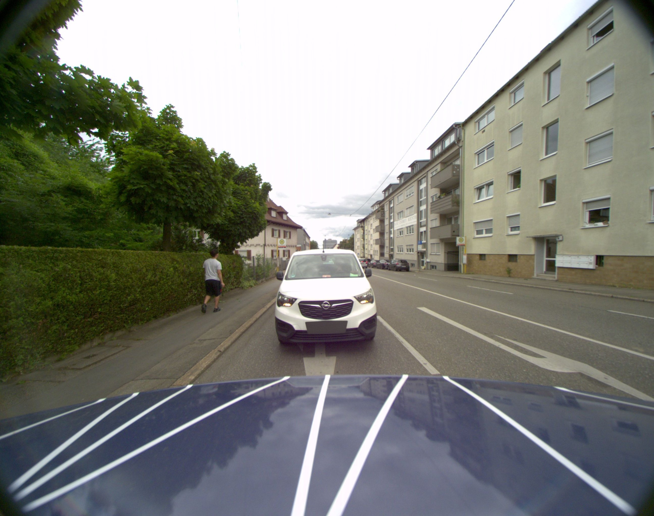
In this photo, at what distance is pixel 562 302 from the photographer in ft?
26.3

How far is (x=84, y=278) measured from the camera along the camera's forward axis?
142 inches

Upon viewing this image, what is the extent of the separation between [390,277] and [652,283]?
12.2m

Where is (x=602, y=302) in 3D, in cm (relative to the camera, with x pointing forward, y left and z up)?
(817, -975, -149)

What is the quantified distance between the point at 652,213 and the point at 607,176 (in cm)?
236

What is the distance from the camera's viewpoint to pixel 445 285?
13.2 metres

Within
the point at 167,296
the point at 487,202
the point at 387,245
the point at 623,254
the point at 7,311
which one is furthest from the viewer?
the point at 387,245

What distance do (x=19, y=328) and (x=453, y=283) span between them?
1633 cm

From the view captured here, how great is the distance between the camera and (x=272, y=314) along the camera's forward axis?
148 inches

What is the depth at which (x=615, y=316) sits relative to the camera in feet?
20.2

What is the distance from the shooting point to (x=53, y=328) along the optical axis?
3174 millimetres

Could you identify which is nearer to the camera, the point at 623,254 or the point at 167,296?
the point at 167,296

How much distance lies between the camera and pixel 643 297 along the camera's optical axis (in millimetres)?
8532

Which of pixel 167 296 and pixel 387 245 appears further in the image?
pixel 387 245

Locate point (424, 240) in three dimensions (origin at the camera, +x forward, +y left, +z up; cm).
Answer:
(2937, -1225, 249)

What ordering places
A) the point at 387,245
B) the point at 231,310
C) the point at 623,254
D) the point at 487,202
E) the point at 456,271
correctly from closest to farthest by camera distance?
the point at 231,310, the point at 623,254, the point at 487,202, the point at 456,271, the point at 387,245

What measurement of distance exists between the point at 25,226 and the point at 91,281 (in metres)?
6.38

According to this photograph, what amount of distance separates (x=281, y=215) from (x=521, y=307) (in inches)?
1219

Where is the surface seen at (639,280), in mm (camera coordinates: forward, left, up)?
(9384, -12737, -828)

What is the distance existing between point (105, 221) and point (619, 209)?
70.1 feet

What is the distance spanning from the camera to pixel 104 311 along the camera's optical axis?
392cm

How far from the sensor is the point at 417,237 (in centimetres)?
3101

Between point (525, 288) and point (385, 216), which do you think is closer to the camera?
point (525, 288)
